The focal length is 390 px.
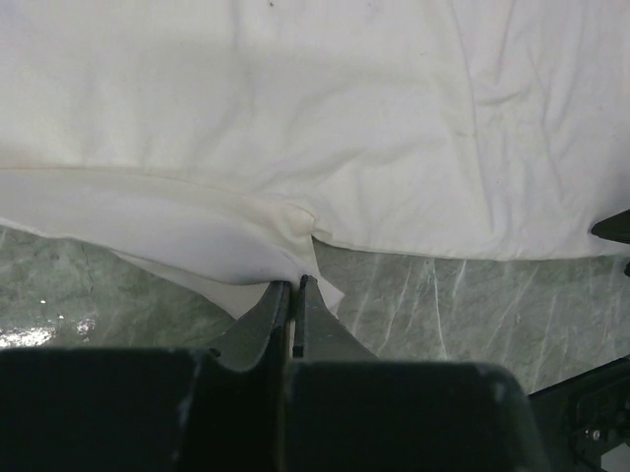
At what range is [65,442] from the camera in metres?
0.029

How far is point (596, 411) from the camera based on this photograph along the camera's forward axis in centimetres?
38.1

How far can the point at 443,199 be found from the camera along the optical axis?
0.285 meters

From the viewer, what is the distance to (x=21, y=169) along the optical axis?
0.172 metres

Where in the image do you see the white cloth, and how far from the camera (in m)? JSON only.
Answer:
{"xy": [296, 118], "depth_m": 0.232}

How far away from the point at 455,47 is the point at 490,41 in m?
0.041

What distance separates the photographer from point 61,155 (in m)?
0.180

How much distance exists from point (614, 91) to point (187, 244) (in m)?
0.449

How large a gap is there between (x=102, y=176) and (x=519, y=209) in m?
0.311

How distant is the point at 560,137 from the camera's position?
35.2cm

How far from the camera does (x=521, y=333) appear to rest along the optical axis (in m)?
0.337

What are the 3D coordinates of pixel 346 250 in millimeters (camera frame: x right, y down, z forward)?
(21, 8, 253)

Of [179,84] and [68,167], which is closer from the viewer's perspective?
[68,167]

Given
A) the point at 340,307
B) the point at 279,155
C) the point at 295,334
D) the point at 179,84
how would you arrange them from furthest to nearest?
1. the point at 340,307
2. the point at 279,155
3. the point at 179,84
4. the point at 295,334

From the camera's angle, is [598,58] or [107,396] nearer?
[107,396]

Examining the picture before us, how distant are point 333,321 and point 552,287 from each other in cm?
33.9

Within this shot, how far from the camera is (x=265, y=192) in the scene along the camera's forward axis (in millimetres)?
224

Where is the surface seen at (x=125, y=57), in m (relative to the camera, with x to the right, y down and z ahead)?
(-0.094, -0.090, 0.190)
